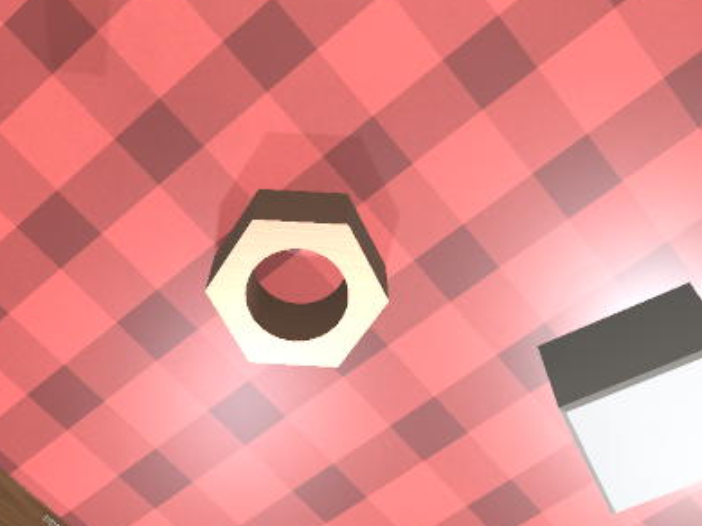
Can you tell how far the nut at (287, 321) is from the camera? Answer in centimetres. 17.2
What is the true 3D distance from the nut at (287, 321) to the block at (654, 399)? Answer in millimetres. 60
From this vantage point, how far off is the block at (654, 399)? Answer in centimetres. 16.2
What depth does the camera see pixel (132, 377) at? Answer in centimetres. 18.5
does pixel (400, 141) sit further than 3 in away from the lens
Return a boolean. True
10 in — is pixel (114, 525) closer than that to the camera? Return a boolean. True
